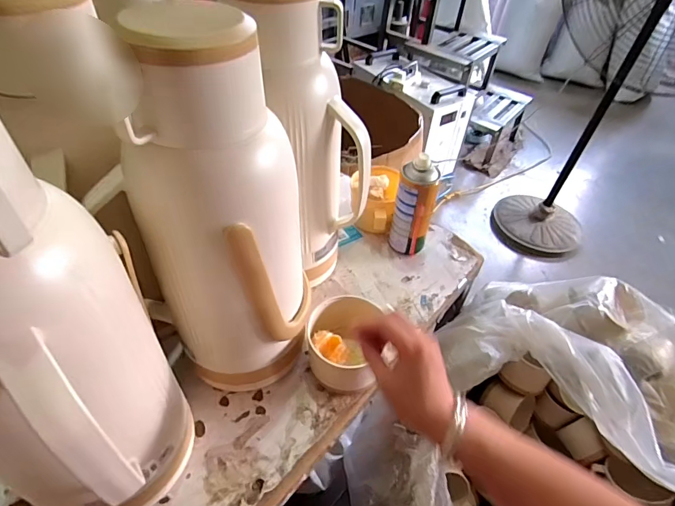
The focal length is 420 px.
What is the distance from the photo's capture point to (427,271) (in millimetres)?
722

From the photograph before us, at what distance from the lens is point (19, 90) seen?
1.262 ft

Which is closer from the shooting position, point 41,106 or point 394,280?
point 41,106

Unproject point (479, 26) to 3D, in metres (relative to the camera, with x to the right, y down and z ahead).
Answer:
(0.835, -1.318, 2.394)

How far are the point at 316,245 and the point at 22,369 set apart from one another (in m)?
0.406

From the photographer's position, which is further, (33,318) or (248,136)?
(248,136)

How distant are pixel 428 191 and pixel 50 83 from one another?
18.57 inches

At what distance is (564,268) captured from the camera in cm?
177.3

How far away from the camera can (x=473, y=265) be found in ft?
2.430

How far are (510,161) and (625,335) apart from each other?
73.37 inches

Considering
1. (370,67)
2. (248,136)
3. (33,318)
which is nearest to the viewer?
(33,318)

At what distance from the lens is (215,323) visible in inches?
17.67

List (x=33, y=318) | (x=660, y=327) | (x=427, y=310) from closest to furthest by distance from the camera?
(x=33, y=318)
(x=427, y=310)
(x=660, y=327)

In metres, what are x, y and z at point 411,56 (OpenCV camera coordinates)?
(0.459, -1.199, 2.529)

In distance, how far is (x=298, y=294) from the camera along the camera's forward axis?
514 millimetres

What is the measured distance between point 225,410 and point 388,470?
1.007ft

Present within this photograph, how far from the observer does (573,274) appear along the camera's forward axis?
1775mm

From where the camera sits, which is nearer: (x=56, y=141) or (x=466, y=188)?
(x=56, y=141)

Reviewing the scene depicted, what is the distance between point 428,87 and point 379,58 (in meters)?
0.329

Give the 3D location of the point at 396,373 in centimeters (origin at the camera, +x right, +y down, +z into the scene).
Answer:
(5.7, 11.2, 39.0)

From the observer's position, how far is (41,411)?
0.818 feet

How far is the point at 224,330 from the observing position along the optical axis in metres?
0.463

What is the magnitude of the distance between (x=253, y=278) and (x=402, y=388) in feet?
0.571
